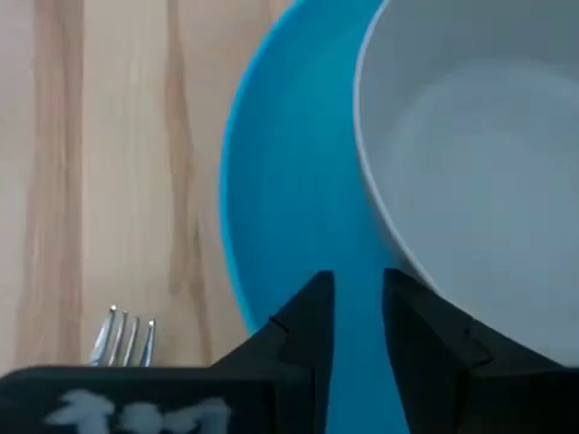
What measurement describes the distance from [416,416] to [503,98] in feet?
0.46

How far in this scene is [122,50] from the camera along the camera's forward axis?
193 millimetres

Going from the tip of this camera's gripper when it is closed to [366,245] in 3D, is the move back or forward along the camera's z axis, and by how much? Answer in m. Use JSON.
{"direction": "forward", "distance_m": 0.033}

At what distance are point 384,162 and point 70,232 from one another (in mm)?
128

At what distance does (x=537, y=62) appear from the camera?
15.9 cm

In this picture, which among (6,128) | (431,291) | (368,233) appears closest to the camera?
(431,291)

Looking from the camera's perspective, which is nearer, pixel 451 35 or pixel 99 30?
pixel 451 35

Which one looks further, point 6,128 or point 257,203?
point 6,128

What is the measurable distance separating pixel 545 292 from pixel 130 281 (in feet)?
0.51

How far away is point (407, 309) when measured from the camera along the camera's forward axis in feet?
0.26

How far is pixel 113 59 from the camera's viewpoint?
192 millimetres

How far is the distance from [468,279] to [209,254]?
99 mm

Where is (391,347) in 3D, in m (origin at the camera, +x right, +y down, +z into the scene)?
(0.025, 0.031, 0.092)

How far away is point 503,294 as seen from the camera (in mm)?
136

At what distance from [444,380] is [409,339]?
0.053ft

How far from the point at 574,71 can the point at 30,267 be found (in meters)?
0.24

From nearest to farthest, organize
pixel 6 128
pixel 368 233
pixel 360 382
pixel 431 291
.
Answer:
pixel 431 291 → pixel 360 382 → pixel 368 233 → pixel 6 128

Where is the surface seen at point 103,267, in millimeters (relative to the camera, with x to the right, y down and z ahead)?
(-71, 19, 155)

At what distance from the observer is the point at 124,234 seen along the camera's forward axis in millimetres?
160

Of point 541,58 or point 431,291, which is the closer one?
point 431,291

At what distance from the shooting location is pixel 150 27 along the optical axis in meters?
0.20

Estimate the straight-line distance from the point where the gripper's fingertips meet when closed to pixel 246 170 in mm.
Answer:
56

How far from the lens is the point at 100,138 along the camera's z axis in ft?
0.58

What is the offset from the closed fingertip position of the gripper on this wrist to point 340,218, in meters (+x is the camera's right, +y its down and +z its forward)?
(0.000, -0.018, 0.037)

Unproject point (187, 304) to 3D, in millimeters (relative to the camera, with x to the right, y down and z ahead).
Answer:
(-38, 33, 148)

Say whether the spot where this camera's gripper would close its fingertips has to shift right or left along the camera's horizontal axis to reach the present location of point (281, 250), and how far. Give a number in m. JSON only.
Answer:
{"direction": "left", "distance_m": 0.021}

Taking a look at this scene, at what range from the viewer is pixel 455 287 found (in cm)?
13.7
